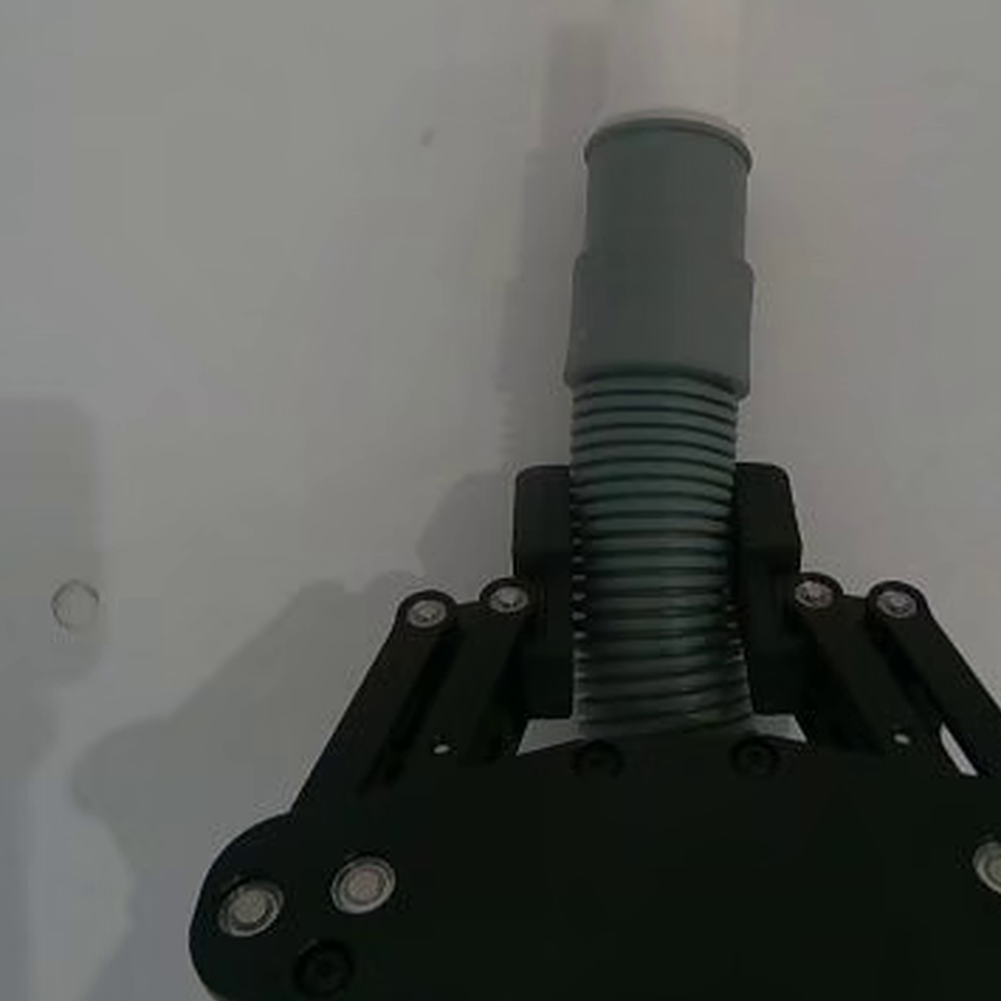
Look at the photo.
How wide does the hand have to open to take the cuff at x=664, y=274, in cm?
About 2.3 centimetres.

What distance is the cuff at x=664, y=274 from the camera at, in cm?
About 15.5 centimetres.

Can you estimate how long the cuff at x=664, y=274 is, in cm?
About 3.4 centimetres.

